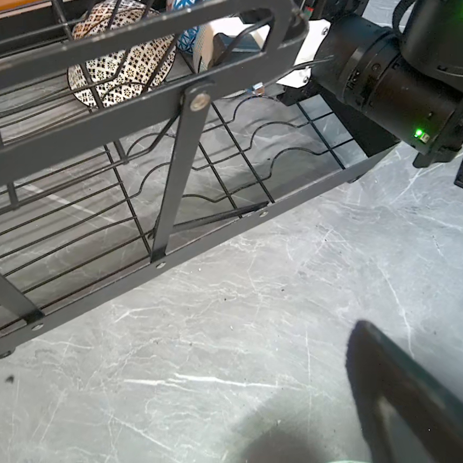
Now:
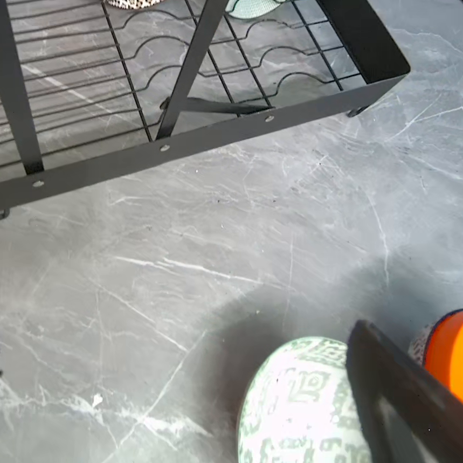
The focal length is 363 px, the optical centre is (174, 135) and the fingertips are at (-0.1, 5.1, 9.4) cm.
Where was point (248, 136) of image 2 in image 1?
[245, 229]
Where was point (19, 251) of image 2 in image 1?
[27, 388]
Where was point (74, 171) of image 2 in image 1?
[74, 306]
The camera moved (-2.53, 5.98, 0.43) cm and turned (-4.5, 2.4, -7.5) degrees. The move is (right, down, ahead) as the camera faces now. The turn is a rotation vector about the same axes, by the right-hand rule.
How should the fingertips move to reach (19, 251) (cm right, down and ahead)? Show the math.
In image 1: (27, 388)
Lens distortion: small, but non-square pixels can throw off triangulation
Depth by eye ≈ 28.6 cm
Right of the camera ≈ -12.2 cm
Down from the camera ≈ 8.5 cm
Offset = (right, down, depth) - fingertips = (-12.2, 8.5, 28.6) - (-0.1, 5.1, 9.4) = (-12.1, 3.4, 19.2) cm
Is that point where the fingertips would close? no
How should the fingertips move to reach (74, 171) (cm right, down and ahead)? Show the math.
In image 1: (74, 306)
Lens distortion: small, but non-square pixels can throw off triangulation
Depth by eye ≈ 25.8 cm
Right of the camera ≈ -7.1 cm
Down from the camera ≈ 2.4 cm
Offset = (right, down, depth) - fingertips = (-7.1, 2.4, 25.8) - (-0.1, 5.1, 9.4) = (-7.0, -2.7, 16.4) cm
Is that point where the fingertips would close? no
